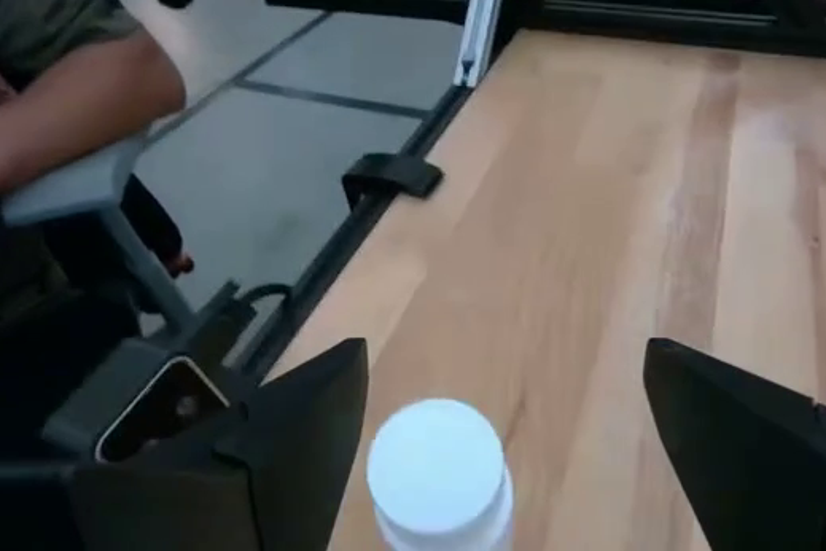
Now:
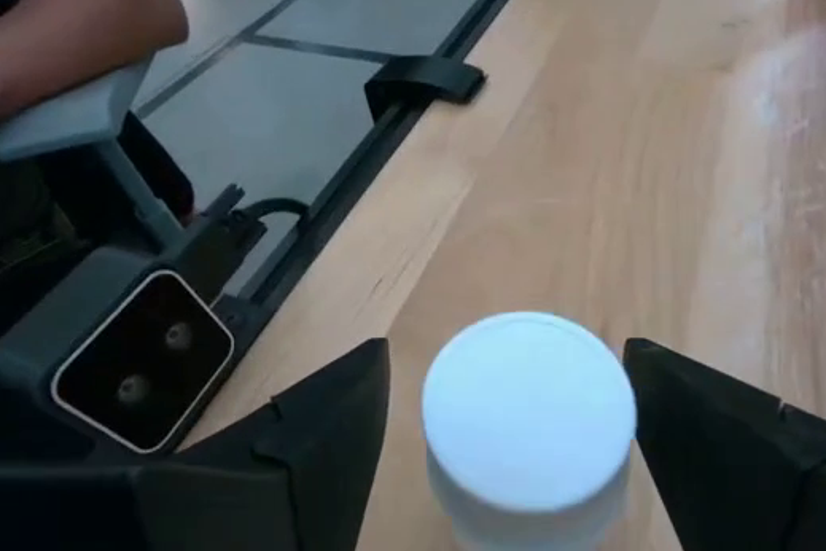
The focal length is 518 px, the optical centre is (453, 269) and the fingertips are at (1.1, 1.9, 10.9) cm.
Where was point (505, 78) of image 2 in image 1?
[459, 175]
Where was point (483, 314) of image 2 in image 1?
[426, 392]
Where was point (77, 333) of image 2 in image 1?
[114, 409]
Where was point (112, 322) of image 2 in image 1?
[140, 399]
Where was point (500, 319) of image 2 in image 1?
[431, 403]
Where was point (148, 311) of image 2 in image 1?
[166, 389]
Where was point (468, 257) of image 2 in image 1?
[419, 337]
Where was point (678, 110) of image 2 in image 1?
[599, 208]
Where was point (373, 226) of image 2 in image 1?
[343, 308]
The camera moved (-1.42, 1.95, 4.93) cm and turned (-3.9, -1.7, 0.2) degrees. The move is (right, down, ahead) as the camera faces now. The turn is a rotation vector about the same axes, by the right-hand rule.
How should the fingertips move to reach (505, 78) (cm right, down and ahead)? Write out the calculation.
Match in image 1: (459, 175)
Lens distortion: small
Corrected for the turn = (459, 175) rotated by (3.9, 1.7, -0.2) degrees = (474, 138)
Disparity in y = 138 - 78 = 60 px
Pixels from centre = 138 - 269 = -131 px
Depth = (focal length * move down - pixels from centre * move ahead) / disparity = (518 * 1.95 - (-131) * 4.93) / 60 = (1010.1 - (-645.83)) / 60 = 1655.93 / 60 = 27.6 cm
Right of the camera = (x - centre x) * depth / focal length = (505 - 453) * 27.6 / 518 = 2.8 cm
Down from the camera = (y - centre y) * depth / focal length = (78 - 269) * 27.6 / 518 = -10.2 cm
Offset = (right, down, depth) - fingertips = (2.8, -10.2, 27.6) - (1.1, 1.9, 10.9) = (1.7, -12.1, 16.7) cm
Would the fingertips close on that exact spot? no
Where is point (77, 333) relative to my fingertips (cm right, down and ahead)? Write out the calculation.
Match in image 1: (114, 409)
Lens distortion: small
Corrected for the turn = (114, 409) rotated by (3.9, 1.7, -0.2) degrees = (141, 371)
Disparity in x = 141 - 77 = 64 px
Pixels from centre = 141 - 453 = -312 px
Depth = (focal length * move right - pixels from centre * move ahead) / disparity = (518 * (-1.42) - (-312) * 4.93) / 64 = (-735.56 - (-1538.16)) / 64 = 802.6 / 64 = 12.5 cm
Right of the camera: about -9.2 cm
Down from the camera: about 1.6 cm
Offset = (right, down, depth) - fingertips = (-9.2, 1.6, 12.5) - (1.1, 1.9, 10.9) = (-10.3, -0.3, 1.6) cm
Would the fingertips close on that exact spot? no
